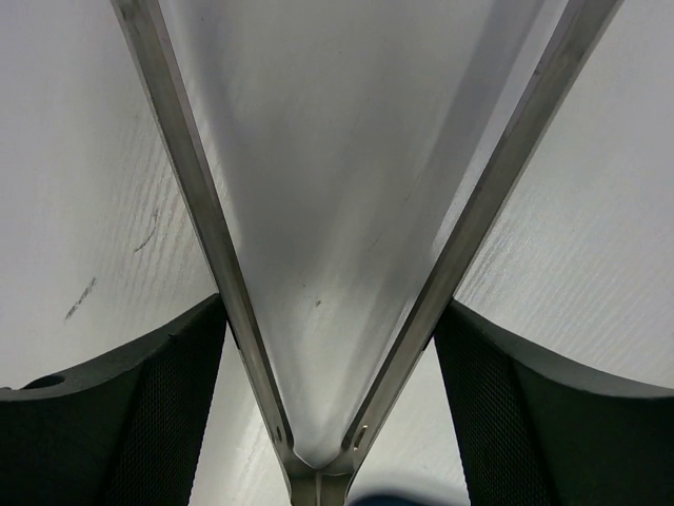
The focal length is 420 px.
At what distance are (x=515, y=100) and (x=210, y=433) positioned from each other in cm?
17.6

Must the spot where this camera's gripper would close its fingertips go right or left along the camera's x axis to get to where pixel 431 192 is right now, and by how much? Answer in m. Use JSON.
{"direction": "right", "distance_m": 0.033}

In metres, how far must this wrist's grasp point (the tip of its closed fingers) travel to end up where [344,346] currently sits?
0.021

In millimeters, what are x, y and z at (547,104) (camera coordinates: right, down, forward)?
(62, -45, 122)

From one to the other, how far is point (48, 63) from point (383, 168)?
0.334 feet

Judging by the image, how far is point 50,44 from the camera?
11.5 cm

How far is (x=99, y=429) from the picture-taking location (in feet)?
0.225

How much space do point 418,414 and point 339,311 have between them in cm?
6.2

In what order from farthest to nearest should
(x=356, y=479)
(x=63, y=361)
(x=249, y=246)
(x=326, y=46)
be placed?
(x=356, y=479) > (x=63, y=361) > (x=249, y=246) > (x=326, y=46)

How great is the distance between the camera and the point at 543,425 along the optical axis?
0.236 ft

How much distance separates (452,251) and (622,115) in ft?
0.214

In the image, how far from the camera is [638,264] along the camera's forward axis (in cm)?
14.5

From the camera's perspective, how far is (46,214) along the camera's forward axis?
13.7 centimetres

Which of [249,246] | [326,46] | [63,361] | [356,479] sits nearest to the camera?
[326,46]

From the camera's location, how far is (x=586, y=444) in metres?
0.060

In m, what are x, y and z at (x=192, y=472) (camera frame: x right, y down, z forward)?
(-0.040, 0.060, 0.113)

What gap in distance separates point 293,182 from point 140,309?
76mm

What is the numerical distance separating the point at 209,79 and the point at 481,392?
4.46 inches

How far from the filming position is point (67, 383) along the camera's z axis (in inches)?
2.88

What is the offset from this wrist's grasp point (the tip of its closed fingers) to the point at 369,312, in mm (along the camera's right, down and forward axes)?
(15, 3, 4)

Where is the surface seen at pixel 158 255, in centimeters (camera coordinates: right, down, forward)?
(-6.2, 0.0, 14.3)

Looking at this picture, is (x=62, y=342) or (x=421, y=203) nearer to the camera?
(x=421, y=203)

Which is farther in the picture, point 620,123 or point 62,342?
point 62,342

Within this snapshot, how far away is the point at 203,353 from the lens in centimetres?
12.1

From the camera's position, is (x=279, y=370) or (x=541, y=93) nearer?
(x=541, y=93)

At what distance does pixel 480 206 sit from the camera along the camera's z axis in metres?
0.136

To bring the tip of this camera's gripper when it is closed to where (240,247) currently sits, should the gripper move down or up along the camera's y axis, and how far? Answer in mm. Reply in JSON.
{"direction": "up", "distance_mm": 21}
